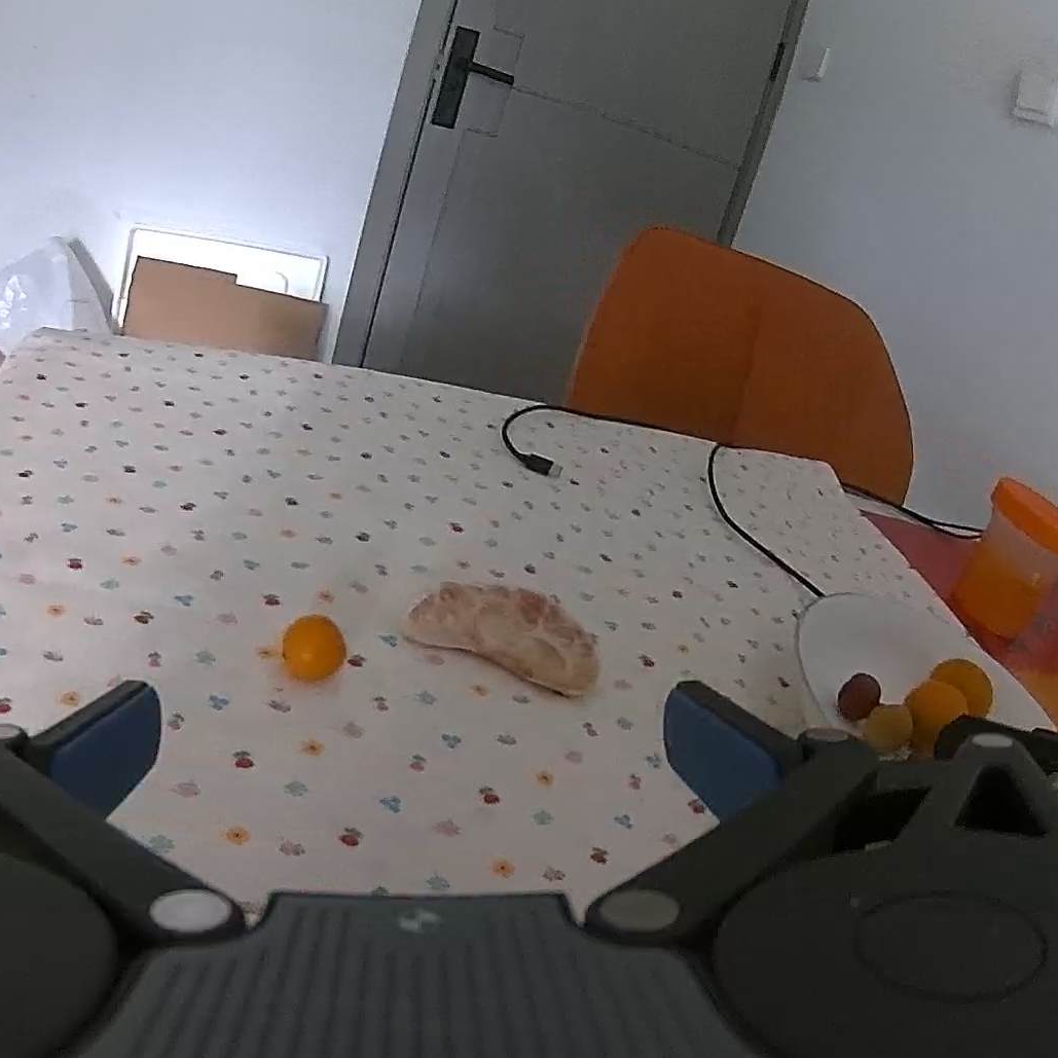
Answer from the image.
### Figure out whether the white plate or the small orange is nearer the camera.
Should be the small orange.

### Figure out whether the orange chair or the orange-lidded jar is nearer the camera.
Should be the orange-lidded jar.

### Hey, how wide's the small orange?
2.6 cm, roughly.

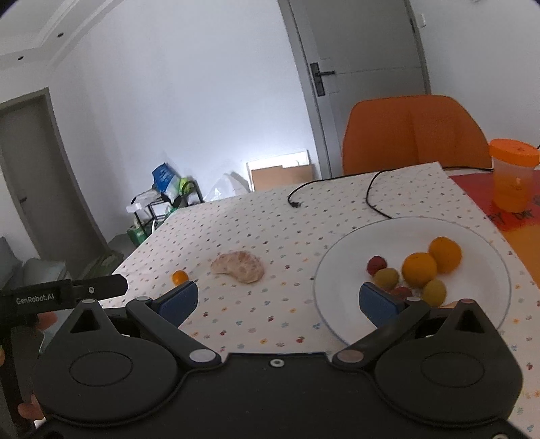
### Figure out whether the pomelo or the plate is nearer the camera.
Should be the plate.

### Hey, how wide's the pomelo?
4.4 cm, roughly.

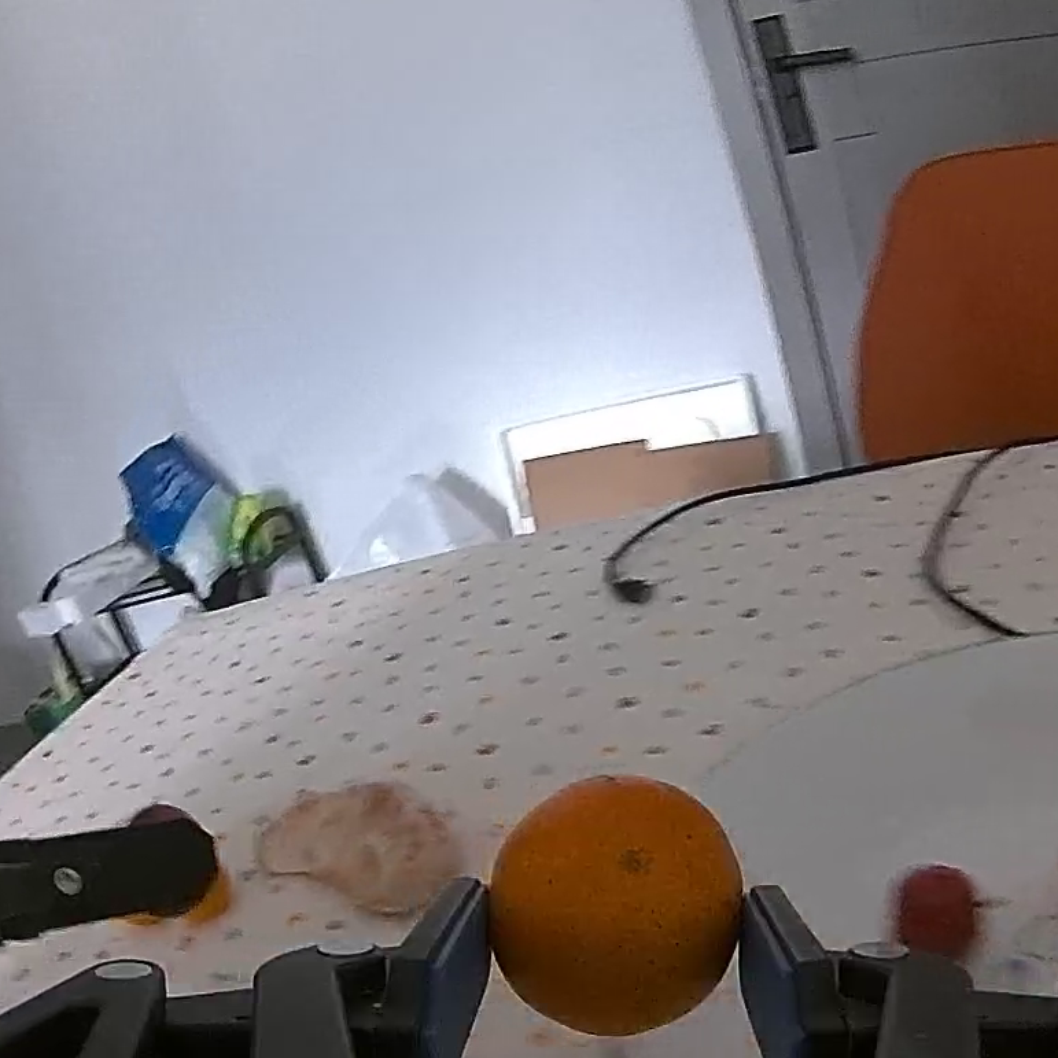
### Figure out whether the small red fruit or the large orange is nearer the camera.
Should be the large orange.

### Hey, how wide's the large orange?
3.2 cm, roughly.

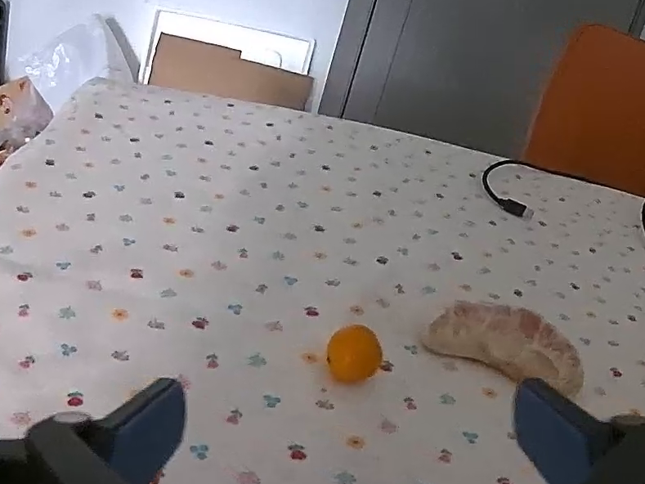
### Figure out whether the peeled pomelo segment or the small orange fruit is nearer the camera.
Should be the small orange fruit.

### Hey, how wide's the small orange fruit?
2.6 cm, roughly.

